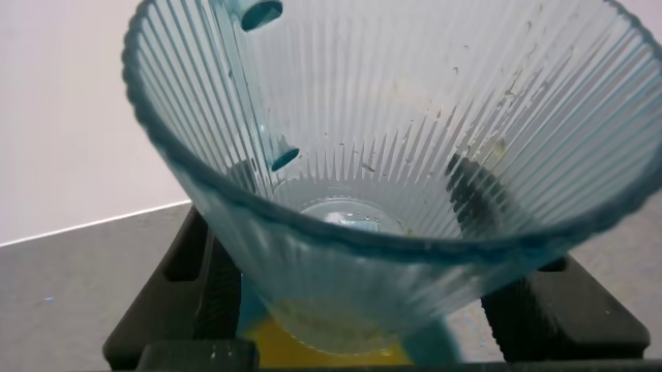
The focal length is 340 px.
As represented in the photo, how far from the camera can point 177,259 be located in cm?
8.0

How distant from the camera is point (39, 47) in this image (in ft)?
1.019

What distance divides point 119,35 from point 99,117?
103 mm

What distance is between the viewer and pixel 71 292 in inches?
16.48

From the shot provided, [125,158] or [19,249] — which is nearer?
[125,158]

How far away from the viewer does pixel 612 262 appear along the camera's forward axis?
1.164 ft

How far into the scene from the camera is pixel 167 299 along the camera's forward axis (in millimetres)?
72

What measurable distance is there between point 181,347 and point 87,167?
0.450m

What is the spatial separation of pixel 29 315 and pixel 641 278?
696mm

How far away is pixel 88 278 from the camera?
0.429 m

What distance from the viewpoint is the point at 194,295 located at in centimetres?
7.3

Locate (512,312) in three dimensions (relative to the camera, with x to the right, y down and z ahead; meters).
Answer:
(0.047, 0.032, 0.082)

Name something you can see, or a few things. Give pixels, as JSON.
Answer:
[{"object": "cup", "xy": [415, 134]}]

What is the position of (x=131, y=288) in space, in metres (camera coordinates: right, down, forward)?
(-0.239, 0.129, 0.412)

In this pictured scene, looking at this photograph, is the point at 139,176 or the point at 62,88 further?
the point at 139,176

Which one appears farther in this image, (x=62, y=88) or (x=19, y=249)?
(x=19, y=249)

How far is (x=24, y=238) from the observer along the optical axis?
48.4 cm
